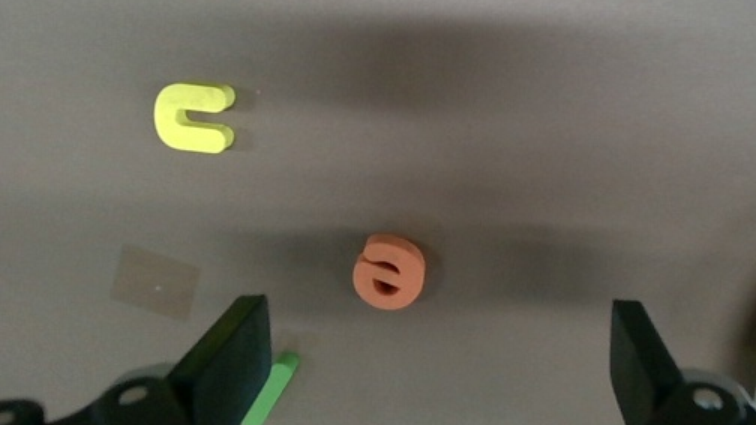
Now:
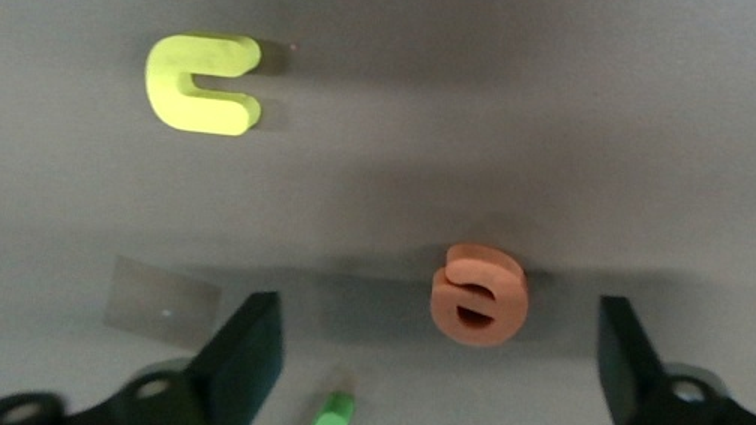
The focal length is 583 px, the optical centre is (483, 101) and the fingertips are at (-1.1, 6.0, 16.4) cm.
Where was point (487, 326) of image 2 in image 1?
[394, 294]
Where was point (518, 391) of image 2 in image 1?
[421, 345]
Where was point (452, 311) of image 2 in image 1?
[369, 282]
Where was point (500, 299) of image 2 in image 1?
[403, 273]
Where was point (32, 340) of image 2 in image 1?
[54, 309]
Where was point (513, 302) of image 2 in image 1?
[413, 275]
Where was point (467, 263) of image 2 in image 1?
[379, 246]
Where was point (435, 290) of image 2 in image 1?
[357, 267]
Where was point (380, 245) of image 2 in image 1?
[318, 233]
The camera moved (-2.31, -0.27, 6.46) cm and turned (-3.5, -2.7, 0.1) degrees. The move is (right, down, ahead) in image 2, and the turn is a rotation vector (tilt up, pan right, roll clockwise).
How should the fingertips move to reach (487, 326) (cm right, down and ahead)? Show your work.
Match in image 1: (394, 294)
Lens distortion: small
Without the rotation = (394, 294) rotated by (3.5, 2.7, -0.1) degrees = (424, 254)
Disparity in y = 254 − 326 = -72 px
Pixels from centre = 254 − 101 = 153 px
Depth = (focal length × move down − pixels from centre × move ahead) / disparity = (583 × (-0.27) − 153 × 6.46) / (-72) = (-157.41 − 988.38) / (-72) = -1145.79 / (-72) = 15.9 cm
Right of the camera = (x − centre x) × depth / focal length = (487 − 483) × 15.9 / 583 = 0.1 cm
Down from the camera = (y − centre y) × depth / focal length = (326 − 101) × 15.9 / 583 = 6.1 cm
Offset = (right, down, depth) − fingertips = (0.1, 6.1, 15.9) − (-1.1, 6.0, 16.4) = (1.2, 0.1, -0.5) cm
If I closed now, would that point be between the fingertips? yes
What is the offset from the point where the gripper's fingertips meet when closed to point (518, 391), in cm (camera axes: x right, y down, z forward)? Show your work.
Match in image 1: (421, 345)
Lens distortion: small
Without the rotation = (421, 345) rotated by (3.5, 2.7, -0.1) degrees = (450, 303)
Disparity in y = 303 − 391 = -88 px
Pixels from centre = 303 − 101 = 202 px
Depth = (focal length × move down − pixels from centre × move ahead) / disparity = (583 × (-0.27) − 202 × 6.46) / (-88) = (-157.41 − 1304.92) / (-88) = -1462.33 / (-88) = 16.6 cm
Right of the camera = (x − centre x) × depth / focal length = (518 − 483) × 16.6 / 583 = 1.0 cm
Down from the camera = (y − centre y) × depth / focal length = (391 − 101) × 16.6 / 583 = 8.3 cm
Offset = (right, down, depth) − fingertips = (1.0, 8.3, 16.6) − (-1.1, 6.0, 16.4) = (2.1, 2.3, 0.2) cm
If I closed now, would that point be between the fingertips? no
